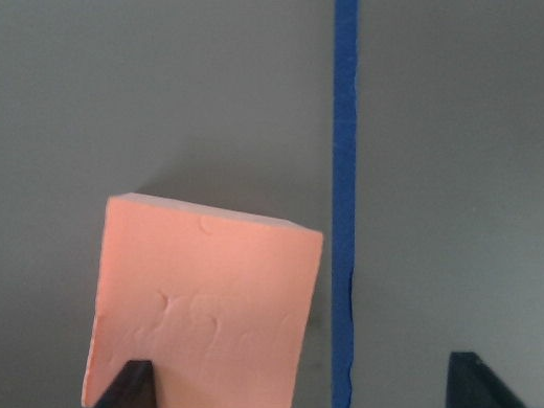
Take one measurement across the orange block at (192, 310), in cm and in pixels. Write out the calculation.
Real span: about 5.9 cm
Opposite edges: (97, 298), (304, 325)
Apparent span = sqrt((304 - 97)^2 + (325 - 298)^2) = 209 px
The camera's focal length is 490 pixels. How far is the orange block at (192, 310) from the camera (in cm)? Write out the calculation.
Depth = focal length * real span / apparent span = 490 * 5.9 / 209 = 13.8 cm
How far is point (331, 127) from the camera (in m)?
0.20
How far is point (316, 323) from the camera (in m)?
0.21
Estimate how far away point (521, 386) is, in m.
0.23
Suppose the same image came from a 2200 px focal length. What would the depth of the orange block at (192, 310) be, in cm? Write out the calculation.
Depth = focal length * real span / apparent span = 2200 * 5.9 / 209 = 62.1 cm
